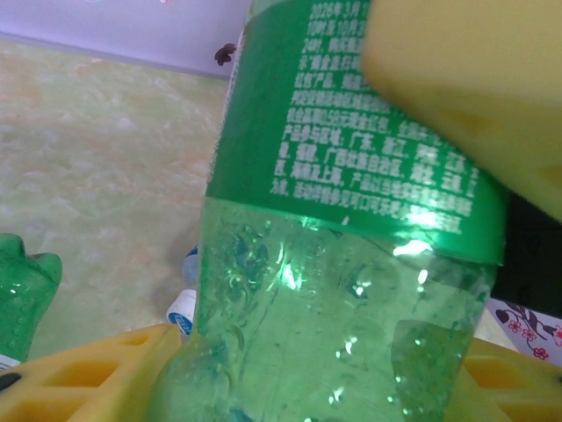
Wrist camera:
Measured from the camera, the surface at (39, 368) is 2.5 in away.
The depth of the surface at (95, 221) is 11.8 in.
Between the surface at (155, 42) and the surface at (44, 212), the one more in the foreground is the surface at (44, 212).
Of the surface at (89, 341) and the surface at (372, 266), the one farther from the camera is the surface at (89, 341).
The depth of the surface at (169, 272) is 12.1 in.
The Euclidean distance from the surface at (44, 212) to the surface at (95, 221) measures 1.5 in.
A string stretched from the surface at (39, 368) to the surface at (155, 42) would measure 20.7 in.
